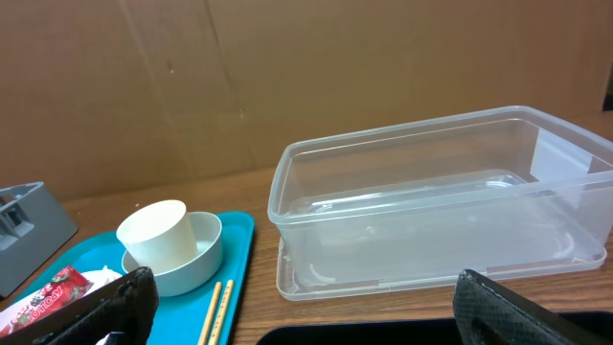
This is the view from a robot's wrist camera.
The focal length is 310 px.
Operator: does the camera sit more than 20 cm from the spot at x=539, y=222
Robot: yes
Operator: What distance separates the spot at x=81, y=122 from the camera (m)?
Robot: It's roughly 0.626 m from the lens.
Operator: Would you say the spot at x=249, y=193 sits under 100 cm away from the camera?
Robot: yes
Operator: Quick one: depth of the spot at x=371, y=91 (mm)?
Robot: I'd say 575 mm.
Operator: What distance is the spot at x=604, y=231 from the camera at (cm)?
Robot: The spot at x=604, y=231 sits about 27.8 cm away.
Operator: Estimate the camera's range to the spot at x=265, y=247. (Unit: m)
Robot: Roughly 0.412 m.
